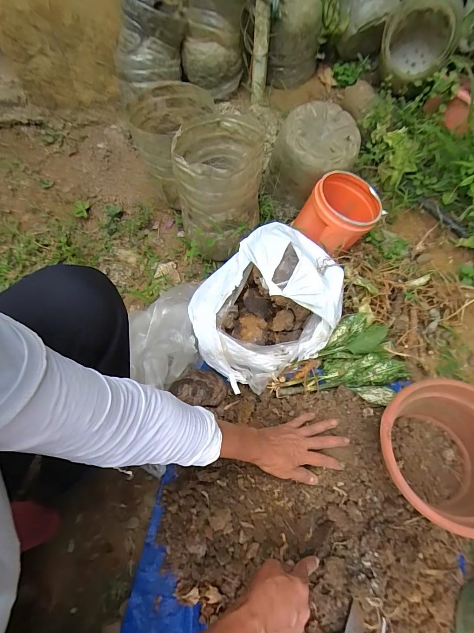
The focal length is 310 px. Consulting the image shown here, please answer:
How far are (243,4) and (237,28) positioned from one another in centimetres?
5.8

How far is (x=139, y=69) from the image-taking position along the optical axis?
0.838 metres

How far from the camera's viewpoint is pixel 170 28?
802 millimetres

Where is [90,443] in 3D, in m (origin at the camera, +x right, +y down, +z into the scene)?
(-0.131, 0.112, 0.272)

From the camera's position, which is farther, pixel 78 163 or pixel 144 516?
pixel 78 163

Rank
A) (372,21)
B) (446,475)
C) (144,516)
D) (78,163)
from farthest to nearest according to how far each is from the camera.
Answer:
(78,163) → (372,21) → (144,516) → (446,475)

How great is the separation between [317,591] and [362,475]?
180 millimetres

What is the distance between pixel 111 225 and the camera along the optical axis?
90.0 centimetres

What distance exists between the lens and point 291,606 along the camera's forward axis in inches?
14.43

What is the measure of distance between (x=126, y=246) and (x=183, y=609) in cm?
79.8

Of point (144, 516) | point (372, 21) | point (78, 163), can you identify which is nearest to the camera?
point (144, 516)

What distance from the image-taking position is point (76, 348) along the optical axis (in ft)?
0.972

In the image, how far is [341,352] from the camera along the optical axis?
2.066 ft

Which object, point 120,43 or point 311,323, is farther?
point 120,43

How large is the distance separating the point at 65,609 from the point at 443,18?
4.835 ft

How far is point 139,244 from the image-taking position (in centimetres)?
89.3

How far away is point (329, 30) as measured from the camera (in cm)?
84.0

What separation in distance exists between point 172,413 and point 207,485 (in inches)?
10.63

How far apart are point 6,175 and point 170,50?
0.593 m

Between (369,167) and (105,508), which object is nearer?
(105,508)

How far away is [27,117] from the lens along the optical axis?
951 mm

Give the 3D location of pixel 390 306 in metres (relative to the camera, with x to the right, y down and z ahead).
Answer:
(0.338, -0.022, 0.671)

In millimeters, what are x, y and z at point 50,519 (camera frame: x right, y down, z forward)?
(-335, 364, 550)
